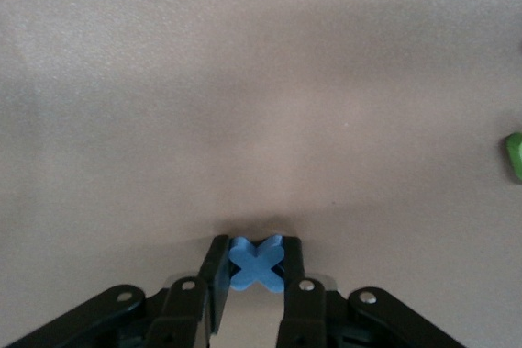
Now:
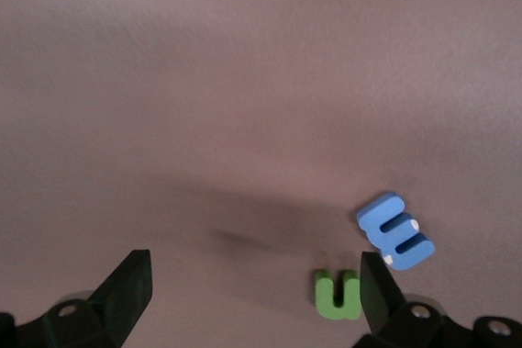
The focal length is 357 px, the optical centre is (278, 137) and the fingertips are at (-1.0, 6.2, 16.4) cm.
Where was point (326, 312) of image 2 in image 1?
out of view
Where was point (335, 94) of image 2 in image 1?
out of view
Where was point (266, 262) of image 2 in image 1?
[440, 155]
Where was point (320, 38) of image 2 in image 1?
out of view
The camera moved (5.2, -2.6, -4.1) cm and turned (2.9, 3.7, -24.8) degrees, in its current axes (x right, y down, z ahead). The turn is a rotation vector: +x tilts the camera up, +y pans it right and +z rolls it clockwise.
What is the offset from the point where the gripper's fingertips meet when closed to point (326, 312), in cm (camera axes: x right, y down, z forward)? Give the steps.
Same point in image 1: out of view, so can't triangulate
Depth ≈ 18.3 cm
Right of the camera = (x − centre x) × depth ÷ focal length = (326 − 278) × 18.3 ÷ 357 = 2.5 cm
Down from the camera = (y − centre y) × depth ÷ focal length = (312 − 137) × 18.3 ÷ 357 = 9.0 cm
From the fingertips = (right, down, depth) − fingertips = (2.5, 9.0, 18.3) − (-1.0, 6.2, 16.4) = (3.5, 2.8, 1.9) cm
Would closing now pinch that exact spot? no
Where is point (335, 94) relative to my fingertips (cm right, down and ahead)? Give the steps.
Same point in image 1: out of view, so can't triangulate
Depth ≈ 16.9 cm
Right of the camera = (x − centre x) × depth ÷ focal length = (335 − 278) × 16.9 ÷ 357 = 2.7 cm
Down from the camera = (y − centre y) × depth ÷ focal length = (94 − 137) × 16.9 ÷ 357 = -2.0 cm
From the fingertips = (right, down, depth) − fingertips = (2.7, -2.0, 16.9) − (-1.0, 6.2, 16.4) = (3.7, -8.2, 0.5) cm
Would closing now pinch that exact spot? no
